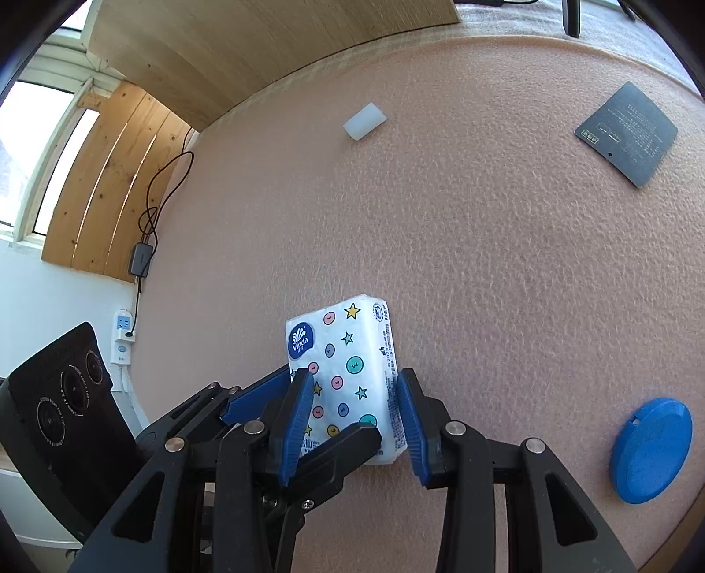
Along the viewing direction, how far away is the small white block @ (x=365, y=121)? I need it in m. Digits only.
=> 0.157
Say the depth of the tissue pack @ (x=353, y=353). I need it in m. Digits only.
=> 0.115
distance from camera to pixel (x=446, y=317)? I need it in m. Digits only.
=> 0.118
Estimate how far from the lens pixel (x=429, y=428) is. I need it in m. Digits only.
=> 0.077
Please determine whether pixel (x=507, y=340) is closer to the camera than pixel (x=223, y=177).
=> yes
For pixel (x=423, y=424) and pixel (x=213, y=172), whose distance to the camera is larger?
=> pixel (x=213, y=172)
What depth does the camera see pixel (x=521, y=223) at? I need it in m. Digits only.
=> 0.103
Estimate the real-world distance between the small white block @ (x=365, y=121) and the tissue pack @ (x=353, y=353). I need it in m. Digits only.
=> 0.153
